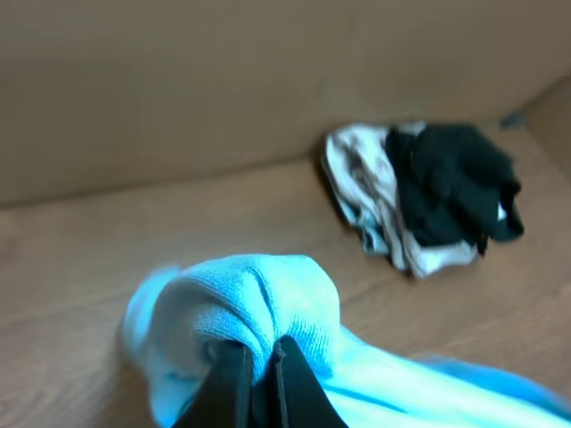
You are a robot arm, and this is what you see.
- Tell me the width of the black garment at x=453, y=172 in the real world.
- approximately 18.0 cm
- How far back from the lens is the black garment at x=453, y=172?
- approximately 55.8 cm
